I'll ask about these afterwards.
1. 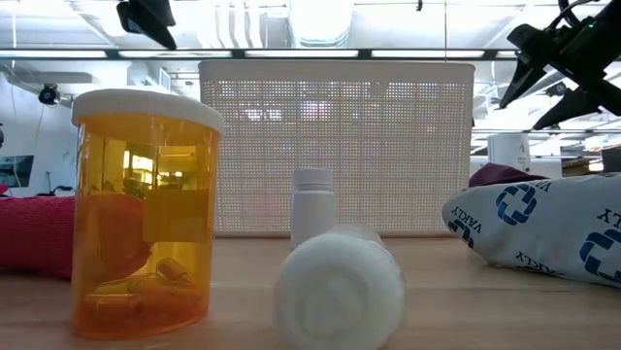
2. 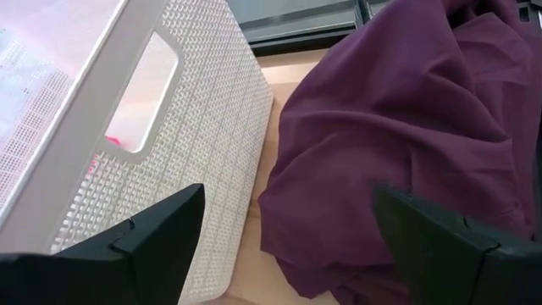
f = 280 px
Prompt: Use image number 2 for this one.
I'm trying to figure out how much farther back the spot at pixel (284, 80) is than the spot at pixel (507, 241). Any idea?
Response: 31.5 centimetres

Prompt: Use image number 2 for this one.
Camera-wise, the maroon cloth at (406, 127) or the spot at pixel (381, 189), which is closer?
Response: the spot at pixel (381, 189)

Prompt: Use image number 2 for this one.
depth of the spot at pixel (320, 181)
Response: 23.0 centimetres

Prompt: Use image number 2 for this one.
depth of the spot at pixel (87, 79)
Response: 14.0 centimetres

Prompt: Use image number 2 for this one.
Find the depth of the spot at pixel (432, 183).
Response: 17.9 centimetres

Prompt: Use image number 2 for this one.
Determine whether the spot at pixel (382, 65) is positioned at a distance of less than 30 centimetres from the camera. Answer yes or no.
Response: yes

